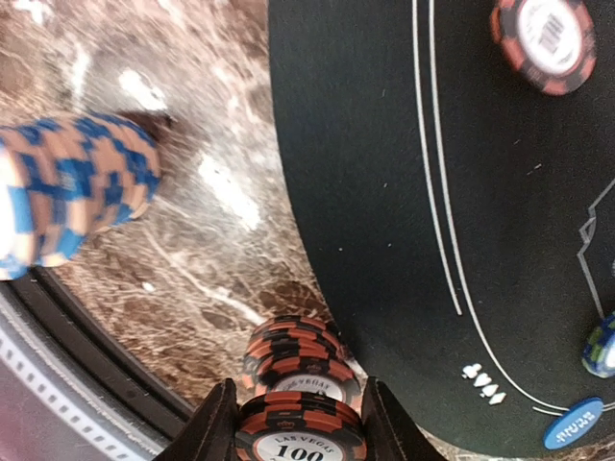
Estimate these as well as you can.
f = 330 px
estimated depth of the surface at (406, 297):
4.5in
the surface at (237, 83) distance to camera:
3.8in
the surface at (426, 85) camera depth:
3.5in
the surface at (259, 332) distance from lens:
4.7in
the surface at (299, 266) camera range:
4.6in
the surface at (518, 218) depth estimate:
4.0in
